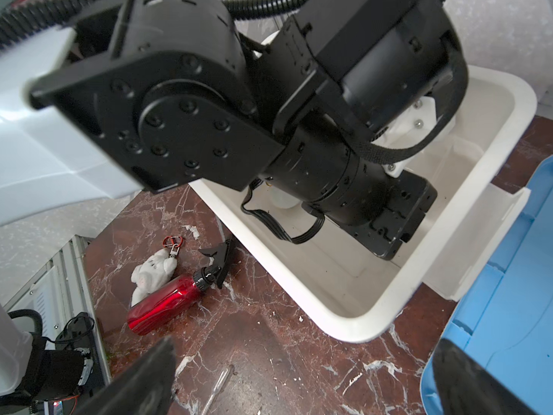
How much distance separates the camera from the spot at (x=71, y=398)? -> 0.463 metres.
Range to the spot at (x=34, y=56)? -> 0.104 metres.
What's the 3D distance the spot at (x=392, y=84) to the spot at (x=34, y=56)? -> 0.143 metres.
